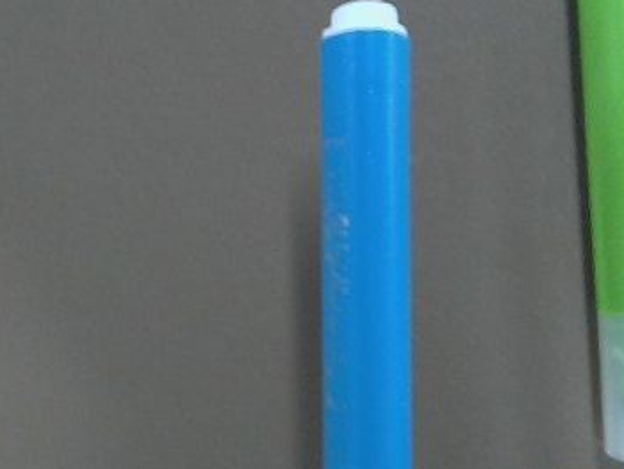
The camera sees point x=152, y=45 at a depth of 204 millimetres.
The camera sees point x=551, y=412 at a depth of 200 millimetres.
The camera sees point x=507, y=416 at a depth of 201 millimetres.
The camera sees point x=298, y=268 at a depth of 204 millimetres.
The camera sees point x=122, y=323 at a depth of 208 millimetres.
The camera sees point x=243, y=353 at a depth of 206 millimetres.
